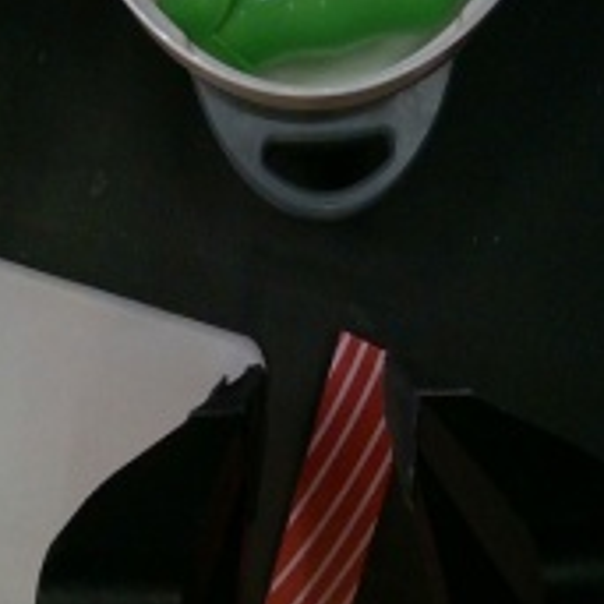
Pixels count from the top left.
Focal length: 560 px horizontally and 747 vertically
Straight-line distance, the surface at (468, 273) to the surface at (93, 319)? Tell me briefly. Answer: Straight line: 11.7 centimeters.
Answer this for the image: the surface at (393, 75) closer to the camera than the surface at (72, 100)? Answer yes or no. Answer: yes
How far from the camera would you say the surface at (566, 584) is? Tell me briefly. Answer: Around 7.0 centimeters.
